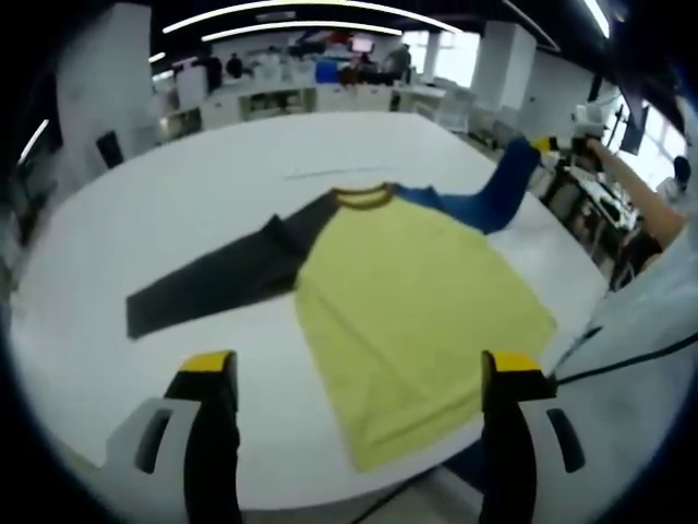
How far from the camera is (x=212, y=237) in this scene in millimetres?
352

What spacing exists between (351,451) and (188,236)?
0.428 meters

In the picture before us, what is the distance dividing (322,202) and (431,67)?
5.703 meters

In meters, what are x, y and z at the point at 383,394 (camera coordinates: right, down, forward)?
(0.028, 0.152, 0.219)

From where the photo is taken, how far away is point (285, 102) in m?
3.584

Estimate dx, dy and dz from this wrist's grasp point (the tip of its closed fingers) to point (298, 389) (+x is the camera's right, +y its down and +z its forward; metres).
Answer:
(-0.062, 0.096, 0.092)

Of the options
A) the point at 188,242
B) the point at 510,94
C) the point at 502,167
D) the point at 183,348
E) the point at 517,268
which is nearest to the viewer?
the point at 183,348

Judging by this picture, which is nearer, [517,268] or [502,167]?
[517,268]

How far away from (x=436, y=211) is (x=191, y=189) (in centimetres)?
58.1

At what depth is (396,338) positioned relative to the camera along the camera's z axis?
266 mm

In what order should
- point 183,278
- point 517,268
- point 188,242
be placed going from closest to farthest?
point 183,278, point 188,242, point 517,268

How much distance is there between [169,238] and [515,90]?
185.07 inches

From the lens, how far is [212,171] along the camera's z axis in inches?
20.17

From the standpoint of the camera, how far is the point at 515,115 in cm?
249.2

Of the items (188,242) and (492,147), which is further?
(492,147)

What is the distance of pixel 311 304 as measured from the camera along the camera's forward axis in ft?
0.946

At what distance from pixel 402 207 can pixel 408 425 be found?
37.0 centimetres

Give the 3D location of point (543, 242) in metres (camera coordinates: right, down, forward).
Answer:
(0.455, -0.030, 0.433)

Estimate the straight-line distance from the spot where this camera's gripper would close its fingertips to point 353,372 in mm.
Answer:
137

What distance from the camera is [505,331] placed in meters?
0.277

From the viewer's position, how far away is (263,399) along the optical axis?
202 millimetres

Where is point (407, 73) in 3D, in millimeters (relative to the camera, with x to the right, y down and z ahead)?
(760, -2785, 2698)

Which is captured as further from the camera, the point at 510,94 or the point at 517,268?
the point at 510,94

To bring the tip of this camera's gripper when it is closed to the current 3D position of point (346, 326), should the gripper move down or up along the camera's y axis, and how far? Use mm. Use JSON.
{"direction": "down", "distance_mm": 36}

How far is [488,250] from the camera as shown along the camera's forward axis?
38.4cm

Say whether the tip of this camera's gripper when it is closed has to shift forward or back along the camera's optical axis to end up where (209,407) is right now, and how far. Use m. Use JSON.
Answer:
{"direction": "back", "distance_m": 0.068}

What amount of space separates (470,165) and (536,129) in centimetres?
447.0
